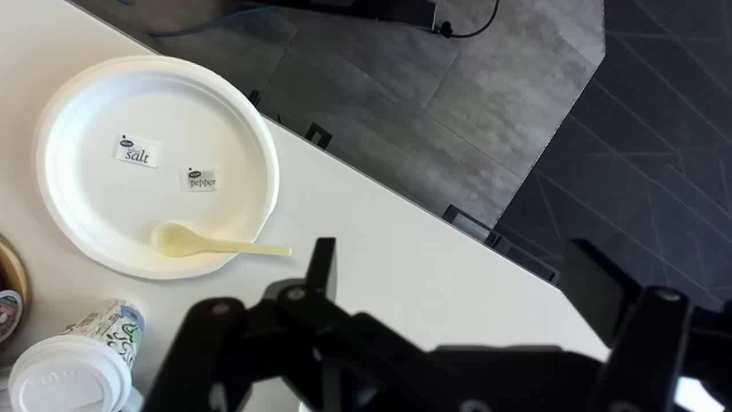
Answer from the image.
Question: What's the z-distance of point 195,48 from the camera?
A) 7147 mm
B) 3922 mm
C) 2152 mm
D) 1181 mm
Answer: D) 1181 mm

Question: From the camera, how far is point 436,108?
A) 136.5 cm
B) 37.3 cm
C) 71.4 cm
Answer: A) 136.5 cm

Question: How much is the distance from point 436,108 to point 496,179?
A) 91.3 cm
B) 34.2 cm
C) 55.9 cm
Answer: B) 34.2 cm

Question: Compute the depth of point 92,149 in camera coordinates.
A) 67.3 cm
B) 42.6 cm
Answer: B) 42.6 cm

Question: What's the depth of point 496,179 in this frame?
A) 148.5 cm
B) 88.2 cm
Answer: A) 148.5 cm

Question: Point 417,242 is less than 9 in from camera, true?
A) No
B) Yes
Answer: A) No

